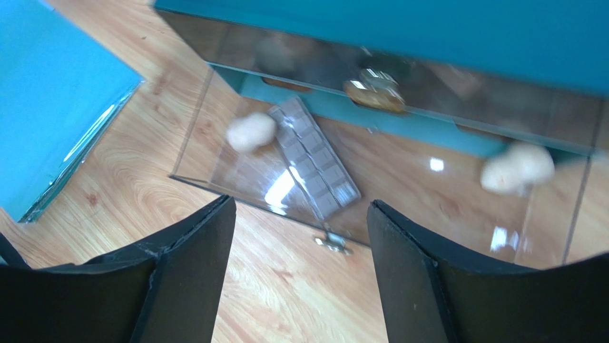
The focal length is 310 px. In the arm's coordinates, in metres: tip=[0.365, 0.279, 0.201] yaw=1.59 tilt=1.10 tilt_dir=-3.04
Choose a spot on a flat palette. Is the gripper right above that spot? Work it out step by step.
Flat palette: pixel (314, 161)
Spot straight below the gripper: (328, 223)
Offset right in the image ≈ -0.012 m
Offset up in the image ≈ 0.061 m
Image right, in the arm's axes = (cos(yaw), sin(yaw)) = (cos(1.59), sin(1.59)) = (-0.019, 1.000)
Image up, in the arm's axes = (-sin(yaw), cos(yaw)) = (-1.000, -0.019)
Move = offset right × image right + offset up × image up = -0.012 × (-0.019, 1.000) + 0.061 × (-1.000, -0.019) = (-0.061, -0.013) m
New position = tip + move = (0.365, 0.279) + (-0.061, -0.013) = (0.304, 0.266) m
Distance to move = √((-0.061)² + (-0.013)²) = 0.062 m
Lined up (within 0.02 m)? 0.062 ≥ 0.02, so no
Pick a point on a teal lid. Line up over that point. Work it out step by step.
Teal lid: pixel (400, 29)
Spot straight below the gripper: (328, 223)
Offset right in the image ≈ 0.057 m
Offset up in the image ≈ 0.102 m
Image right, in the arm's axes = (cos(yaw), sin(yaw)) = (cos(1.59), sin(1.59)) = (-0.019, 1.000)
Image up, in the arm's axes = (-sin(yaw), cos(yaw)) = (-1.000, -0.019)
Move = offset right × image right + offset up × image up = 0.057 × (-0.019, 1.000) + 0.102 × (-1.000, -0.019) = (-0.103, 0.055) m
New position = tip + move = (0.365, 0.279) + (-0.103, 0.055) = (0.262, 0.334) m
Distance to move = √((-0.103)² + 0.055²) = 0.117 m
Lined up to begin with (within 0.02 m)? 0.117 ≥ 0.02, so no
